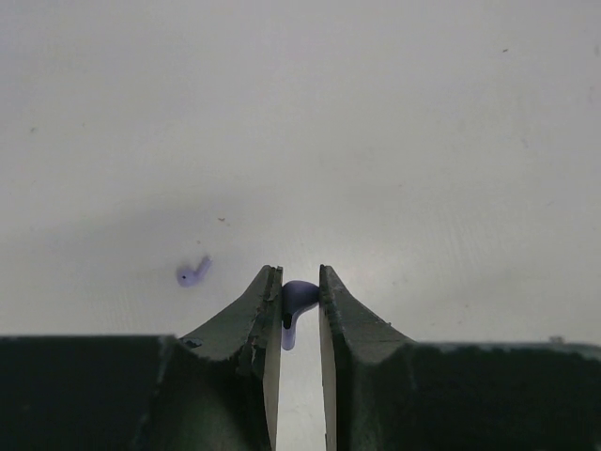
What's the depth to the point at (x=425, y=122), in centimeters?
36.4
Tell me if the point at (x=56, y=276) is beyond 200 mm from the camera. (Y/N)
Y.
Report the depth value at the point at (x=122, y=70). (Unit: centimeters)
32.3
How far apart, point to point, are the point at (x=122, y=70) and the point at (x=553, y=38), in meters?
0.447
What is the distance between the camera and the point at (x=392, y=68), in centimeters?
36.4
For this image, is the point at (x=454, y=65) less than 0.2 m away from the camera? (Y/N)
N.
